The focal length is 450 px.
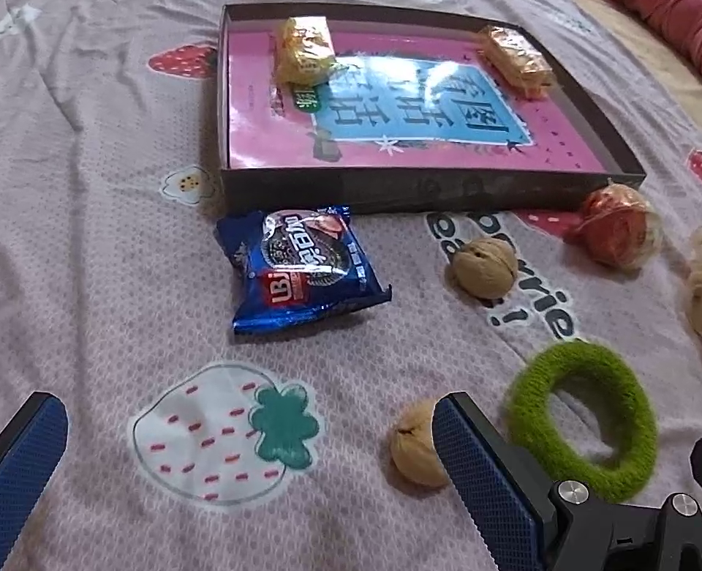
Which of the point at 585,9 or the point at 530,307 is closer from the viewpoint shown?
the point at 530,307

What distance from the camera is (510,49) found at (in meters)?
0.354

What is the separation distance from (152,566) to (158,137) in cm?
24.8

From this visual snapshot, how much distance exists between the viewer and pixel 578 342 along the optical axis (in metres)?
0.195

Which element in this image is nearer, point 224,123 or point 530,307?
point 530,307

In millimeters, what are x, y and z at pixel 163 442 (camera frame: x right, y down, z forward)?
(-70, 62, 157)

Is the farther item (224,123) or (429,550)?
(224,123)

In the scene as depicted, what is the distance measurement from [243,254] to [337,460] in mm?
105

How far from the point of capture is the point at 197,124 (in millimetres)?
279

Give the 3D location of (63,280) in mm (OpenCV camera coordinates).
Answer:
(-138, -2, 187)

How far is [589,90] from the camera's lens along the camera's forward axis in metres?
0.388

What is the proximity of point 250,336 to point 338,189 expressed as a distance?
93 millimetres

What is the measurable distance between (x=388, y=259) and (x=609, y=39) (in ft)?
1.886

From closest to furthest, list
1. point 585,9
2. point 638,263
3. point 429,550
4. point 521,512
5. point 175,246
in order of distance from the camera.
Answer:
1. point 521,512
2. point 429,550
3. point 175,246
4. point 638,263
5. point 585,9

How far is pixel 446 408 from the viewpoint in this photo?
11.4cm

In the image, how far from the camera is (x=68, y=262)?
0.194 metres

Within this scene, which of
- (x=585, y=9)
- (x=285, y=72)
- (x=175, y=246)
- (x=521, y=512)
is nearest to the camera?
(x=521, y=512)

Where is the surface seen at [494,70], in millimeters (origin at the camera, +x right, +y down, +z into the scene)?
(144, -195, 377)

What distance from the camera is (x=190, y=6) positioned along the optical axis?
37.3 centimetres

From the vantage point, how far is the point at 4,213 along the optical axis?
0.202m

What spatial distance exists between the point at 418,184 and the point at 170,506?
20.0 cm

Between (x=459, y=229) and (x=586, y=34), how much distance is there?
49.2 cm

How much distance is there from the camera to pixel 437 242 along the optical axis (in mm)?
254
